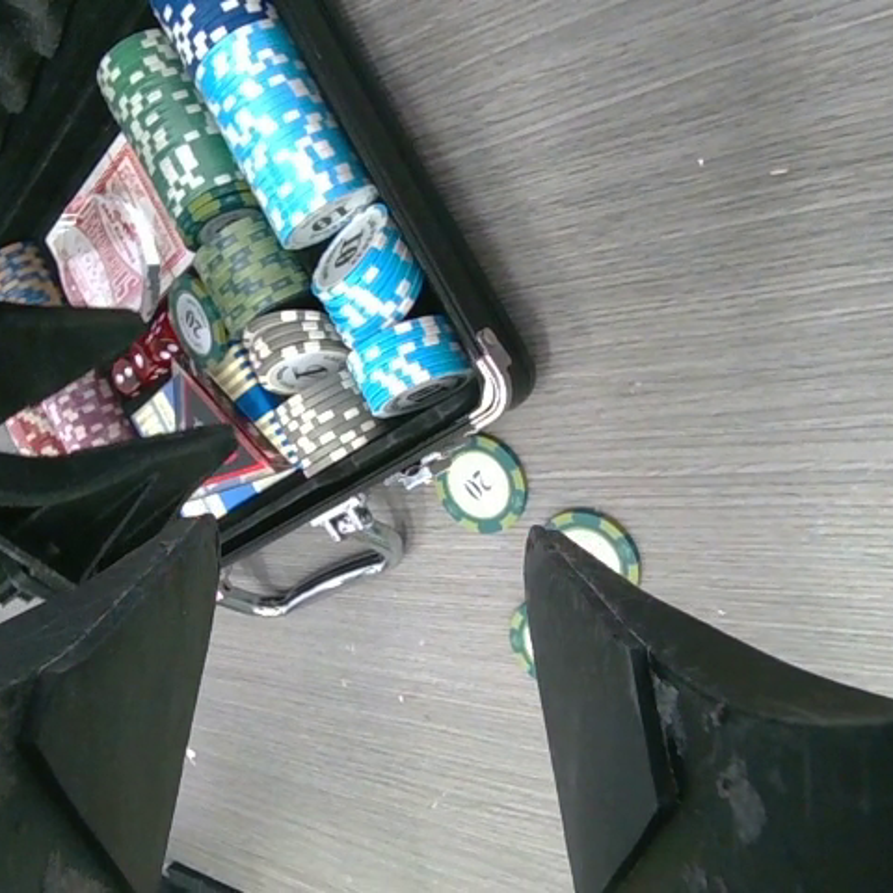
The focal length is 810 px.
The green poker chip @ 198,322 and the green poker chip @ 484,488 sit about 13.3 cm from each other.
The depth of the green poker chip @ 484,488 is 31.1 cm.
